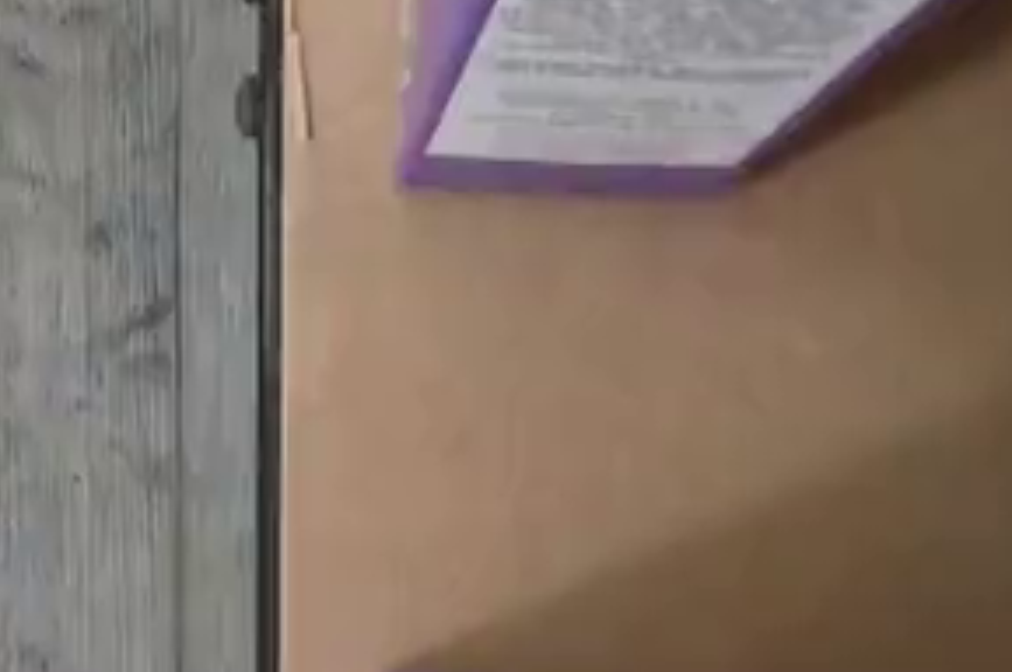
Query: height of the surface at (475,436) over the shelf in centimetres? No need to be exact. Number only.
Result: 0
